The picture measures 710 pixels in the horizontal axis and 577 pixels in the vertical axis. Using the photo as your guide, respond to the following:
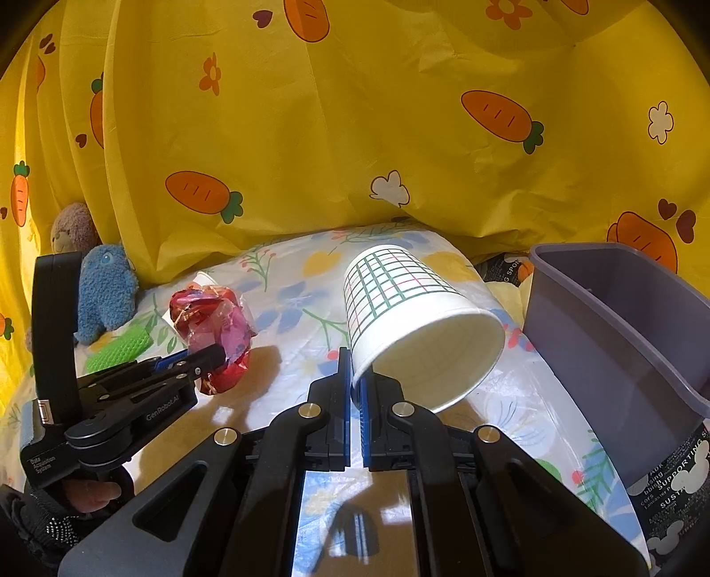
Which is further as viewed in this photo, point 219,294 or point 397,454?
point 219,294

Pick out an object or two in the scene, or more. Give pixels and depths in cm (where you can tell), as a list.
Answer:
- floral tablecloth (289,306): 34.1 cm
- grey bin (612,320)
- grid-pattern paper cup (399,302): 10.6 cm

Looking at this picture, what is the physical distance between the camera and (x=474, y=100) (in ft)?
1.123

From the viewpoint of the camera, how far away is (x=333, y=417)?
0.079 meters

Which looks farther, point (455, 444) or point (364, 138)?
point (364, 138)

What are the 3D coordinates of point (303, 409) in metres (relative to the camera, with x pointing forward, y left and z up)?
(0.079, 0.015, -0.037)

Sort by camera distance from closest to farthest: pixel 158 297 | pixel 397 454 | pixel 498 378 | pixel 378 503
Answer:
pixel 397 454
pixel 378 503
pixel 498 378
pixel 158 297

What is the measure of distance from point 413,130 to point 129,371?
46.1 centimetres

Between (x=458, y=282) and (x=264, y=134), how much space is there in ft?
1.119

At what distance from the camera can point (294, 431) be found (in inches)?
2.75

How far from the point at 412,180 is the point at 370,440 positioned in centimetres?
38.9

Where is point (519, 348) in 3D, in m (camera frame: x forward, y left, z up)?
(0.213, -0.152, -0.053)

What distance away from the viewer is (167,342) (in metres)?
0.320

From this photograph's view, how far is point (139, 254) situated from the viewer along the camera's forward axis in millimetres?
388

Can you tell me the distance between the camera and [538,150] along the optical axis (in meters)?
0.367

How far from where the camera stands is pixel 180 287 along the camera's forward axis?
0.434 m

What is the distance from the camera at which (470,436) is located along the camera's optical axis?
0.225ft

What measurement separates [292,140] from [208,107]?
0.200m
